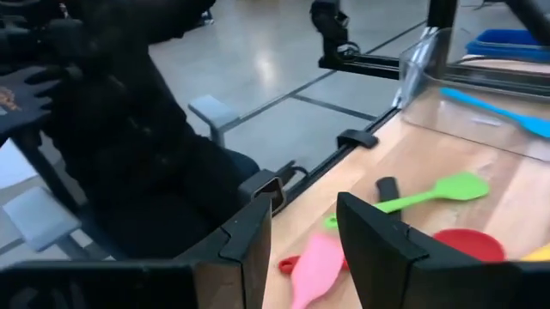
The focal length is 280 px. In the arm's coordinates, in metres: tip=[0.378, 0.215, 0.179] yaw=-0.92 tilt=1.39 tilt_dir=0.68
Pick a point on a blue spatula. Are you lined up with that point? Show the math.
Blue spatula: at (535, 124)
Spot straight below the gripper: below the image
Offset right in the image ≈ 0.297 m
Offset up in the image ≈ 0.226 m
Image right, in the arm's axes = (cos(yaw), sin(yaw)) = (cos(-0.92), sin(-0.92)) = (0.606, -0.796)
Image up, in the arm's axes = (-sin(yaw), cos(yaw)) = (0.796, 0.606)
Move = offset right * image right + offset up * image up = 0.297 * (0.606, -0.796) + 0.226 * (0.796, 0.606) = (0.360, -0.099) m
Target = tip + move = (0.378, 0.215) + (0.360, -0.099) = (0.738, 0.116) m
Distance to move = sqrt(0.360^2 + (-0.099)^2) = 0.373 m
Lined up (within 0.02 m)? 0.373 >= 0.02, so no
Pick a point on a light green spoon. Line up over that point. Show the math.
Light green spoon: at (461, 187)
Spot straight below the gripper: below the image
Offset right in the image ≈ 0.182 m
Offset up in the image ≈ 0.172 m
Image right, in the arm's axes = (cos(yaw), sin(yaw)) = (cos(-0.92), sin(-0.92)) = (0.606, -0.796)
Image up, in the arm's axes = (-sin(yaw), cos(yaw)) = (0.796, 0.606)
Move = offset right * image right + offset up * image up = 0.182 * (0.606, -0.796) + 0.172 * (0.796, 0.606) = (0.247, -0.041) m
Target = tip + move = (0.378, 0.215) + (0.247, -0.041) = (0.625, 0.174) m
Distance to move = sqrt(0.247^2 + (-0.041)^2) = 0.250 m
Lined up to begin with (within 0.02 m)? 0.250 >= 0.02, so no
